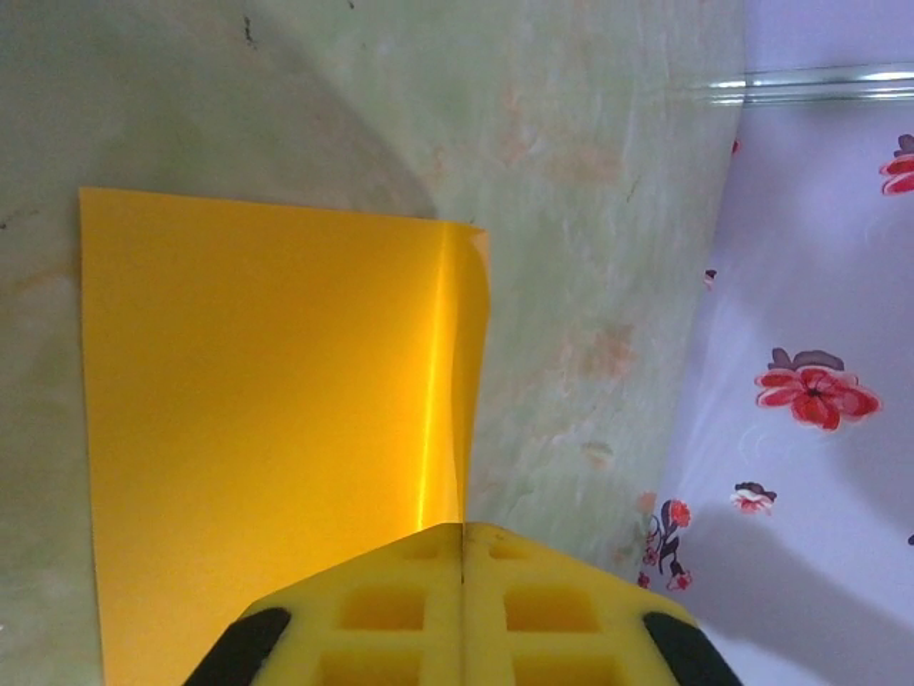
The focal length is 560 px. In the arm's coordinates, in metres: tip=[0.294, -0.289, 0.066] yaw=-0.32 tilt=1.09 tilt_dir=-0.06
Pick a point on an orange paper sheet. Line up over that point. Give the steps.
Orange paper sheet: at (283, 356)
Where the gripper would land: (257, 449)
Error right in the image: about 0.009 m
Error up in the image: about 0.019 m
Image right, in the arm's axes = (cos(yaw), sin(yaw)) = (cos(-0.32), sin(-0.32)) = (0.949, -0.315)
Image up, in the arm's axes = (-sin(yaw), cos(yaw)) = (0.315, 0.949)
Move = error right * image right + error up * image up = 0.009 * (0.949, -0.315) + 0.019 * (0.315, 0.949) = (0.015, 0.015) m
Target = tip + move = (0.294, -0.289) + (0.015, 0.015) = (0.309, -0.274) m
Length of the move = sqrt(0.015^2 + 0.015^2) = 0.021 m
Lined up before moving (within 0.02 m)? 0.021 >= 0.02, so no
